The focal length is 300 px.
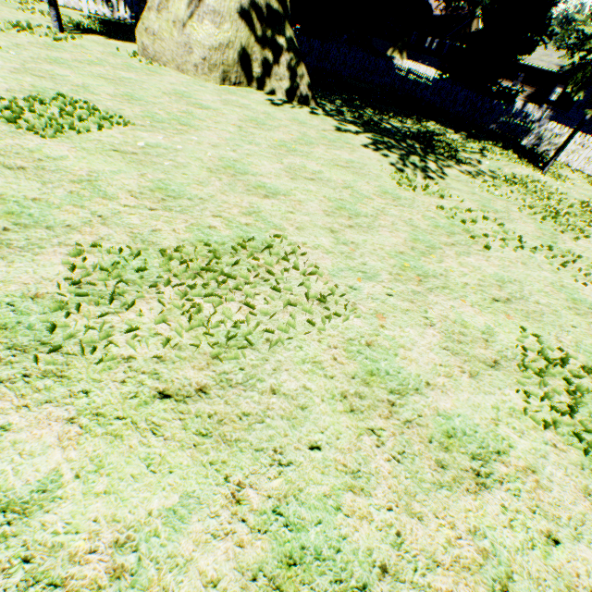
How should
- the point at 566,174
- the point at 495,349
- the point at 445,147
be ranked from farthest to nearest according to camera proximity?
the point at 566,174, the point at 445,147, the point at 495,349

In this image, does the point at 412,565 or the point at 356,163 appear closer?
the point at 412,565

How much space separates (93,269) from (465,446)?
11.1 feet

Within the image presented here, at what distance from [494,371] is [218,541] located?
2.78m

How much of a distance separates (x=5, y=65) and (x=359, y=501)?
9181 mm

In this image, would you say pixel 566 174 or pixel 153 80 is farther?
pixel 566 174

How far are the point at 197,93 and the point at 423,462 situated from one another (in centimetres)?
905

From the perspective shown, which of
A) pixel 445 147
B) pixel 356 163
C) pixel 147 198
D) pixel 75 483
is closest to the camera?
pixel 75 483

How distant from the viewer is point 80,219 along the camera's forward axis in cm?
305

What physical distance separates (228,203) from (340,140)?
508 centimetres

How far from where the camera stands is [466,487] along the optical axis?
2033mm

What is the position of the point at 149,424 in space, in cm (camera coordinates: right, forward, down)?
(-91, 184, 80)

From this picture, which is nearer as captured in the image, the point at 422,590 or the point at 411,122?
the point at 422,590

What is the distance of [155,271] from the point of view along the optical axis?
278 cm

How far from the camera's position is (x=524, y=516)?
1983 mm

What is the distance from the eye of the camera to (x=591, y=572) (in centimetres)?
184

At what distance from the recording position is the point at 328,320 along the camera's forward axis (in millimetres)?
2844

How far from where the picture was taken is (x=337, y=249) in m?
3.83

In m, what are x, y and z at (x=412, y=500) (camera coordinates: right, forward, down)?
(0.74, 1.89, 1.31)

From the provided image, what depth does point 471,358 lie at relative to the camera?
2.96 m

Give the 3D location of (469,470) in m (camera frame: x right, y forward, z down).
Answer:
(1.24, 2.12, 1.25)

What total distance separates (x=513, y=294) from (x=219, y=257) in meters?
3.95

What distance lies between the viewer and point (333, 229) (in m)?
4.17
